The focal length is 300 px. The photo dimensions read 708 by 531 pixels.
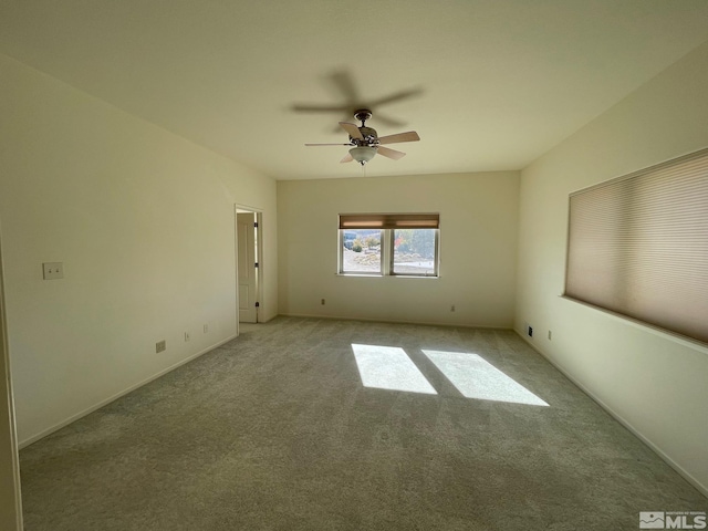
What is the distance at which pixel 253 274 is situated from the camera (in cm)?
525

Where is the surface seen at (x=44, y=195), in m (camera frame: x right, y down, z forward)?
(-2.23, -0.51, 2.16)

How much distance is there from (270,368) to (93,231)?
2088 mm

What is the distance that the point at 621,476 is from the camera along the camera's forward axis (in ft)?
6.03

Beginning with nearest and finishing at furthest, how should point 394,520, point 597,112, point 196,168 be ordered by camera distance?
point 394,520 → point 597,112 → point 196,168

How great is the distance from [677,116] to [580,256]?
148cm

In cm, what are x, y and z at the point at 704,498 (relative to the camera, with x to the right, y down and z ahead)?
(197, 131, 169)

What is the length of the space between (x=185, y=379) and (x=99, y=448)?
1.04 m

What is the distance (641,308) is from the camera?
7.58 ft

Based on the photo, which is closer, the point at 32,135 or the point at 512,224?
the point at 32,135

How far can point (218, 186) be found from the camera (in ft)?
13.2

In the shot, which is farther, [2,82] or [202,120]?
[202,120]

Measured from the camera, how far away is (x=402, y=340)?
4.40 meters

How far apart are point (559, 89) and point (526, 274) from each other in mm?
2862

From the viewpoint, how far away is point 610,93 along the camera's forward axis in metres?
2.35

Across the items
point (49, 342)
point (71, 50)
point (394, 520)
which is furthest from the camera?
point (49, 342)

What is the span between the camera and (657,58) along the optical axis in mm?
1911

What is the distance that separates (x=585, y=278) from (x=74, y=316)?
4.61 m

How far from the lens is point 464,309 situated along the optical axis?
514 cm

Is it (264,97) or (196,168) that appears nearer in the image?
(264,97)

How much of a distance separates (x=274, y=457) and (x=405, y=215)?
4181 mm

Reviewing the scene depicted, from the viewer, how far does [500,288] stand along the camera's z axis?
16.4ft

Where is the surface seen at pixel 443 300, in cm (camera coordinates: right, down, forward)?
(154, 60, 520)
